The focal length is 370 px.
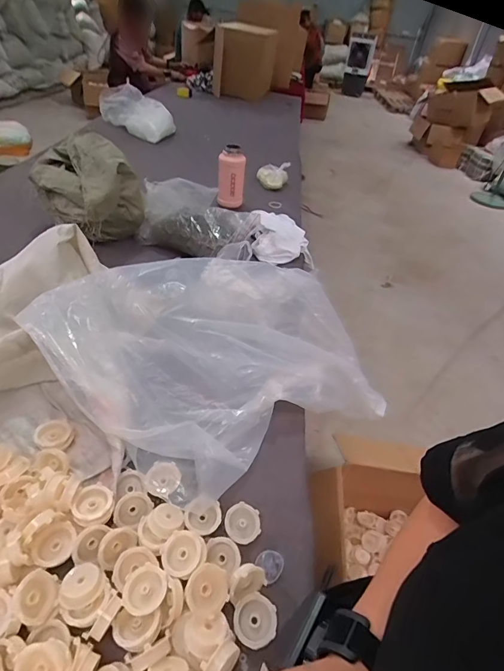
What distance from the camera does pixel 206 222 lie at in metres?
1.065

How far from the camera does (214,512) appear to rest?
0.564 meters

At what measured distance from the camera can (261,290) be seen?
0.842 m

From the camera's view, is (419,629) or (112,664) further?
(112,664)

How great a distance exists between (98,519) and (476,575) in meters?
0.459

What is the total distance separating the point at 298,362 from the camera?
30.09 inches

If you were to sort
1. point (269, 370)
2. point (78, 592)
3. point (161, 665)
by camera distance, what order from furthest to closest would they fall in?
point (269, 370), point (78, 592), point (161, 665)

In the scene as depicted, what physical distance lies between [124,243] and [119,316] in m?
0.579

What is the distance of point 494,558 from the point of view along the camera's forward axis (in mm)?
315

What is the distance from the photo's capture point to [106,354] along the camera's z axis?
2.190 ft

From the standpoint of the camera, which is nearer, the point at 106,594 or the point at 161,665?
the point at 161,665

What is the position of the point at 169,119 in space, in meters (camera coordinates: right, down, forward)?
(-0.491, -1.288, 2.200)

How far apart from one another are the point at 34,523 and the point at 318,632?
0.386m

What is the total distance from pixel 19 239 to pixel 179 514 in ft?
3.386

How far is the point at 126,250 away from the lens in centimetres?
120.0

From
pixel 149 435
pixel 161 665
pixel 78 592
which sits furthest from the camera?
pixel 149 435

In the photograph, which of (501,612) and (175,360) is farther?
(175,360)

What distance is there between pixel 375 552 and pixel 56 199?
142.2 centimetres

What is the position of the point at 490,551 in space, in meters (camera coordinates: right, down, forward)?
(0.205, 0.186, 0.317)

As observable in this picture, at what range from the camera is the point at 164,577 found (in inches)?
18.89

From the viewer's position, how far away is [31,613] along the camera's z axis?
1.435ft

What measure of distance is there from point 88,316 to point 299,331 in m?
0.490

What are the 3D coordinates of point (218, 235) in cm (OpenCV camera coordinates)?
(-9.8, -29.0, 107.1)
